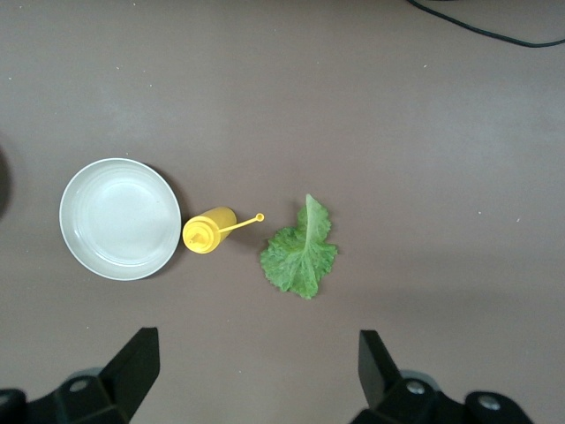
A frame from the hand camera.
1. If the yellow squeeze bottle at [205, 230] and the green lettuce leaf swapped places, would the yellow squeeze bottle at [205, 230] end up farther right in the picture?
Yes
2. The arm must reach the yellow squeeze bottle at [205, 230], starting from the green lettuce leaf; which direction across the image is that, left or right?
Left
